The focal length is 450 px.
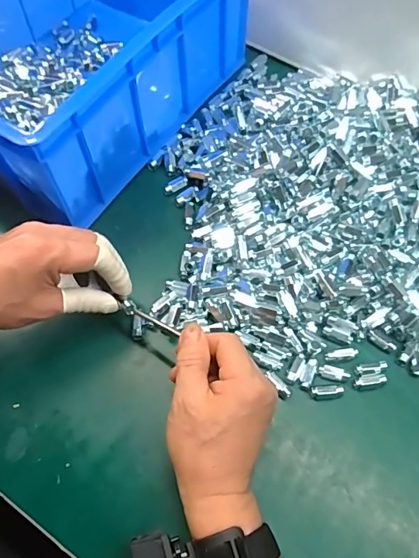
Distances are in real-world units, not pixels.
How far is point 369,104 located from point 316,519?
422 mm

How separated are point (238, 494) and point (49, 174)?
11.84 inches

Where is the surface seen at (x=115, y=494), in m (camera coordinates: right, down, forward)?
(-0.076, 0.175, 0.347)

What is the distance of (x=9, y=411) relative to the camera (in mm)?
381

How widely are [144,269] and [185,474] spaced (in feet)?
0.710

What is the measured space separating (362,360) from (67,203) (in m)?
0.309

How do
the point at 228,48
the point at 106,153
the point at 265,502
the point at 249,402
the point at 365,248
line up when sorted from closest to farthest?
the point at 249,402 < the point at 265,502 < the point at 365,248 < the point at 106,153 < the point at 228,48

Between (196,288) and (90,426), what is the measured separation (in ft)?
0.507

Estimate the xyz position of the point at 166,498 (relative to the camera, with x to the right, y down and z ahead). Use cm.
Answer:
(-3.4, 17.7, 34.3)

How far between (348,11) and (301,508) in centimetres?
51.4

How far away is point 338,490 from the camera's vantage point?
1.121 feet

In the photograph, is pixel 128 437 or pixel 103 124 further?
pixel 103 124

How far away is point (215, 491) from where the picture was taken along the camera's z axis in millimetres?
286

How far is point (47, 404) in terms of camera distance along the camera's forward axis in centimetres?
38.2

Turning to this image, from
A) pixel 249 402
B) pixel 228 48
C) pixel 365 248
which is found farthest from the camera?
pixel 228 48

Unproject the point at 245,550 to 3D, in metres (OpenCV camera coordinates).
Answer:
(0.023, 0.172, 0.264)

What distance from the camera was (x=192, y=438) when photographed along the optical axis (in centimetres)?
29.5

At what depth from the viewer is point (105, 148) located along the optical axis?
0.459m

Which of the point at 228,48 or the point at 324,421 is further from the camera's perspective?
the point at 228,48

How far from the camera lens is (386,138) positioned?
1.540 feet

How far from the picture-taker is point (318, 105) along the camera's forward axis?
1.675 ft

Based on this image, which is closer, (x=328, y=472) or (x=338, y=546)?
(x=338, y=546)

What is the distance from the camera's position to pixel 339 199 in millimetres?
444
